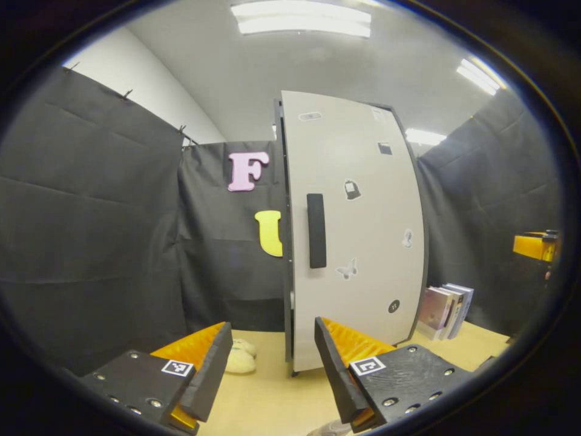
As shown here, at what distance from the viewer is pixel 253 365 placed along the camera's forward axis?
0.463 meters

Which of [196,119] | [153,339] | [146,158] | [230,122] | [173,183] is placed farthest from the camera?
[230,122]

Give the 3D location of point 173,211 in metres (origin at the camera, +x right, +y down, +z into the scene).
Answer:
(-0.707, -0.048, 1.029)

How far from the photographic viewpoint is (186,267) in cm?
98.1

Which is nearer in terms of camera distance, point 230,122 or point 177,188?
point 177,188

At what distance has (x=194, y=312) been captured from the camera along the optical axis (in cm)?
92.9

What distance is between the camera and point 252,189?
47.00 inches

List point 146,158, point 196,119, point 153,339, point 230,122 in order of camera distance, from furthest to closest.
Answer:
point 230,122 > point 196,119 > point 146,158 > point 153,339

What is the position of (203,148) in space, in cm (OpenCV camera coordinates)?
(-61.9, -58.4, 121.9)

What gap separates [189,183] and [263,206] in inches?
19.37

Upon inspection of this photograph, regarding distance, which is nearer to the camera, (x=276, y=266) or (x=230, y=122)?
(x=276, y=266)

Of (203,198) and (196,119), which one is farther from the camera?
(196,119)

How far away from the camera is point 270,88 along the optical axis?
1.724 metres

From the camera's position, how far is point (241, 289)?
1008 mm

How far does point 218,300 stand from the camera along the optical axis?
97.2 cm

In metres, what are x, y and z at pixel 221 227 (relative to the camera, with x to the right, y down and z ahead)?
(-0.403, 0.062, 1.076)

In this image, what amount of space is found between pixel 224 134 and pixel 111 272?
2.854m

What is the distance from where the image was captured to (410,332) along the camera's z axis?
0.354 metres

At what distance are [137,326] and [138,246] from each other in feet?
1.525

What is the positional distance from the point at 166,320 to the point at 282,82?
2.544 metres

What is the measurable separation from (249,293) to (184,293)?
39.6 centimetres

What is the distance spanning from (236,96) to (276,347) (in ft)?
8.628

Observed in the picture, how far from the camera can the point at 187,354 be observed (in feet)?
0.234
